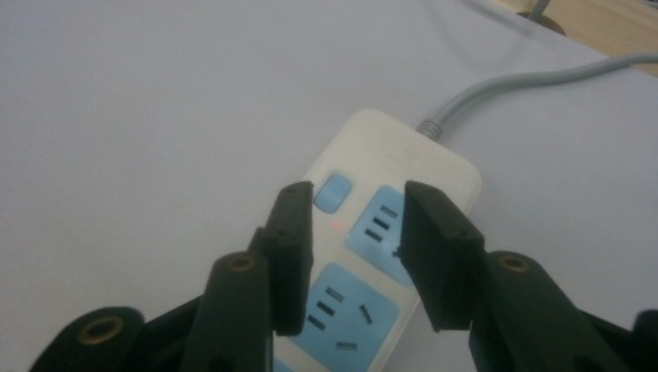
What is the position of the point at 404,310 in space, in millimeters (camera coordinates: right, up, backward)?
(30, -49, -133)

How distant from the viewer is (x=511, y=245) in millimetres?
173

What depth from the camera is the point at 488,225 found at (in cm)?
17.7

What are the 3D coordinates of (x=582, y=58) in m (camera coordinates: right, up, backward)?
(0.170, 0.086, -0.222)

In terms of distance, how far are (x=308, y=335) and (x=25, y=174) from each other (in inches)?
7.02

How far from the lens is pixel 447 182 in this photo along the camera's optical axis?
15.4cm

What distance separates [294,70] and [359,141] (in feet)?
0.268

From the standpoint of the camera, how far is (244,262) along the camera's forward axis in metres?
0.071

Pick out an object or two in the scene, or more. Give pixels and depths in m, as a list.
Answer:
- tiny red indicator light [335, 227]: 0.145 m

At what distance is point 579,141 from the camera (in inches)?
7.77

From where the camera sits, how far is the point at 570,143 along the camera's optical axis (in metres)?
0.197

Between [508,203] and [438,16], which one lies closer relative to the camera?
[508,203]

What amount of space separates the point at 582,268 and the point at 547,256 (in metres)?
0.018

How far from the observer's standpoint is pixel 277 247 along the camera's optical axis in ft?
0.238

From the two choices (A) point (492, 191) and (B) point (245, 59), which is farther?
(B) point (245, 59)

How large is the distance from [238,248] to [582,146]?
0.205 metres

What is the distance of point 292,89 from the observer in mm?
207
